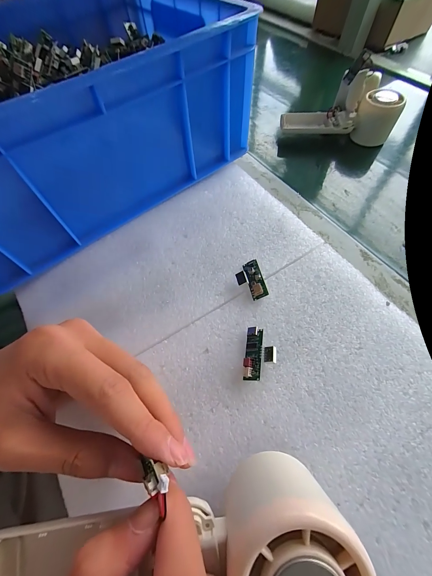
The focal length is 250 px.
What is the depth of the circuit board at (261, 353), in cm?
18.2
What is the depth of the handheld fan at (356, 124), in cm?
36.2
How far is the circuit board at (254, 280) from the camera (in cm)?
21.5
